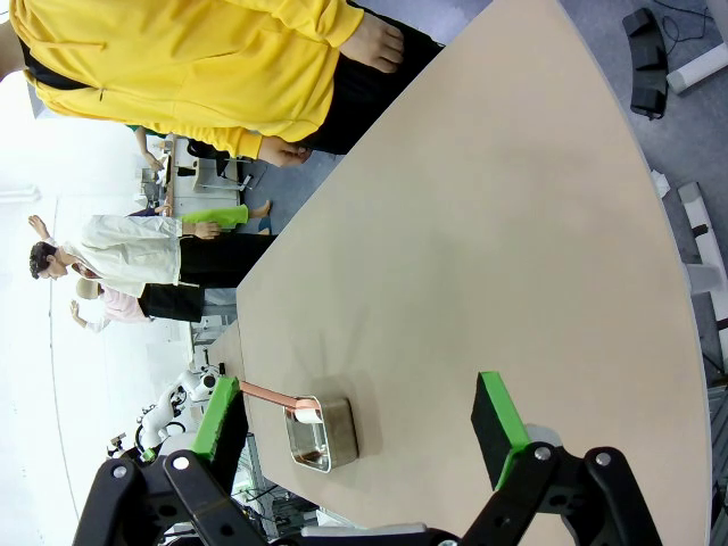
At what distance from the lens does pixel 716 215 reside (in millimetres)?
772

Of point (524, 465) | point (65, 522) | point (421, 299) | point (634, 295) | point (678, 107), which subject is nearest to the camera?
point (524, 465)

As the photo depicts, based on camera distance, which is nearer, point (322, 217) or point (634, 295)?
point (634, 295)

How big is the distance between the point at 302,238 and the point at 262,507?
1764 millimetres

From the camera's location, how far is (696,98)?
768 mm

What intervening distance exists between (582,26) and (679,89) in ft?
1.377

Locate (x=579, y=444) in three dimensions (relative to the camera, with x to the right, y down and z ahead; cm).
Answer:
(18.3, 13.9, 30.0)

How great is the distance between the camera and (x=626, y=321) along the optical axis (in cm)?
27.0

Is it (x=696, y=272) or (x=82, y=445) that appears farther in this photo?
(x=82, y=445)

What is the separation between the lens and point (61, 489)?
393.5 centimetres

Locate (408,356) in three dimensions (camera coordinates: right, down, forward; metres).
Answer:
(0.054, 0.093, 0.505)

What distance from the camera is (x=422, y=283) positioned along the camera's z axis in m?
0.483

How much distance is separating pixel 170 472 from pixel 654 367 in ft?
1.009

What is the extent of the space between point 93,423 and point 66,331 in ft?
4.078

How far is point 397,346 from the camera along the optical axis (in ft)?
1.728

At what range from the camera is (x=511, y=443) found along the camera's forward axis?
0.321ft

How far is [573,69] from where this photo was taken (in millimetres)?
292

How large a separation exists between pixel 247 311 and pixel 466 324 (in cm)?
83.6

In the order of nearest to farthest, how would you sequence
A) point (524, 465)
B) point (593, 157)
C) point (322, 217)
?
1. point (524, 465)
2. point (593, 157)
3. point (322, 217)

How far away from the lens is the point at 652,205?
9.74 inches

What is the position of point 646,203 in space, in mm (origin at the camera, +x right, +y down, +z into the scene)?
(207, -58, 251)

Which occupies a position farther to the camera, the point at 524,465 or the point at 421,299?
the point at 421,299

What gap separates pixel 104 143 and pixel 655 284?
18.824ft
